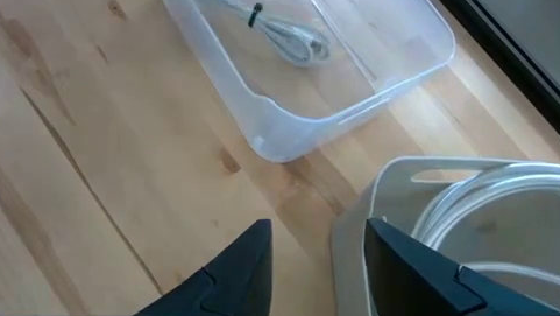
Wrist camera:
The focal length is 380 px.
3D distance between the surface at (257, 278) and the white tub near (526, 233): 23.4 centimeters
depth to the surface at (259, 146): 27.1 centimeters
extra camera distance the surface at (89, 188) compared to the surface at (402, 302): 15.2 centimeters
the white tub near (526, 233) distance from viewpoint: 23.9 centimeters
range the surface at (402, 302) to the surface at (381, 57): 28.5 centimeters
